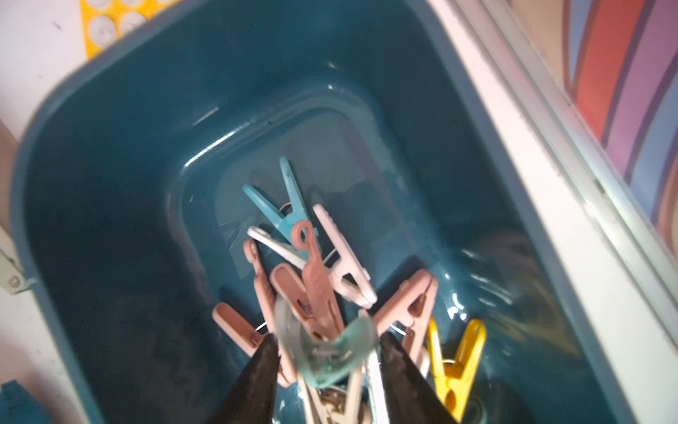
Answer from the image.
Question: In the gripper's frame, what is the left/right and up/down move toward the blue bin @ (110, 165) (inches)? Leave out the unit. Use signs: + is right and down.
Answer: -4.0, -2.2

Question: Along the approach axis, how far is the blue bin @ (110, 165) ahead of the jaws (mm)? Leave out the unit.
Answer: 45

